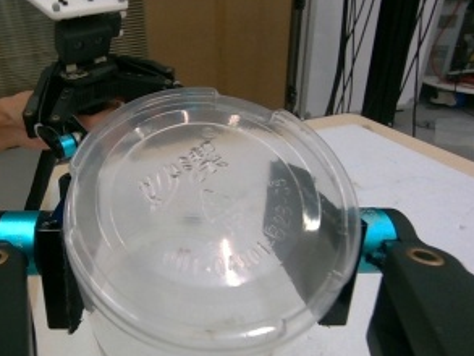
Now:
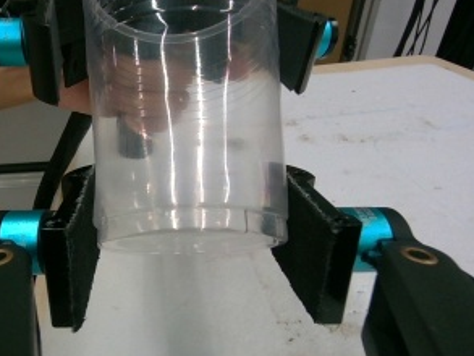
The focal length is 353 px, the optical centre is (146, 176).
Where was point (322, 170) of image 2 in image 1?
hidden
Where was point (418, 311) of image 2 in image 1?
on the gripper
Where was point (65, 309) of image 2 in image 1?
on the gripper
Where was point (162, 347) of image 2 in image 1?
out of view
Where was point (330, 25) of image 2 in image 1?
moved
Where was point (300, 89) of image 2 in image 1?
moved
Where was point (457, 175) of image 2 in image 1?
hidden
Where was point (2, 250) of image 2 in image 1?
on the gripper
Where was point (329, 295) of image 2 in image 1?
on the gripper
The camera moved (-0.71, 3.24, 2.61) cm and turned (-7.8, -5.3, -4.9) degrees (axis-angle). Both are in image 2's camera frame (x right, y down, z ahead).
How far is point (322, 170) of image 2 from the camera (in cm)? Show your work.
Match in image 1: hidden, so can't triangulate
Estimated depth ≈ 32.0 cm
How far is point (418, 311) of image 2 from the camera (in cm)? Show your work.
Match in image 1: it moves with the camera, so can't triangulate
Estimated depth ≈ 5.4 cm
